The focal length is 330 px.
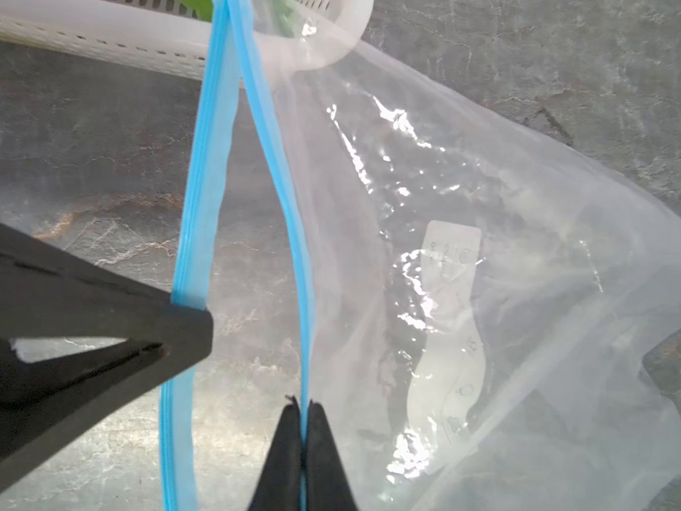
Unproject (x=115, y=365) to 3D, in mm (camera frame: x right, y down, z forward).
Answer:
(-73, 33, 100)

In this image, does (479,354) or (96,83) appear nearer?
(96,83)

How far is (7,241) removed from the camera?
7.9cm

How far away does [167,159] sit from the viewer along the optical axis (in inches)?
8.65

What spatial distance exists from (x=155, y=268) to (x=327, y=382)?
145 millimetres

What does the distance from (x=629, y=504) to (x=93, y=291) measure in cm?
41.1

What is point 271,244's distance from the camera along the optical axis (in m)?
0.237

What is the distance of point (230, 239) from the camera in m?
0.230

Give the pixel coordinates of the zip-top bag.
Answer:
(485,219)

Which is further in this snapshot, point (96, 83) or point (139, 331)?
point (96, 83)

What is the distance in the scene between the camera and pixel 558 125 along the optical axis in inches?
11.94

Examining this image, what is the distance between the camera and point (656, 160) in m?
0.329

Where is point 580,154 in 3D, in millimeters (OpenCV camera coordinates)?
(205, -83, 308)

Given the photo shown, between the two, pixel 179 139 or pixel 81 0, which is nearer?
pixel 81 0

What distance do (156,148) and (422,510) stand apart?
0.316 m

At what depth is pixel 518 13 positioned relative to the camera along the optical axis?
298 mm

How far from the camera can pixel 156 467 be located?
21.4cm

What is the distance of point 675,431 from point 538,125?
267 mm
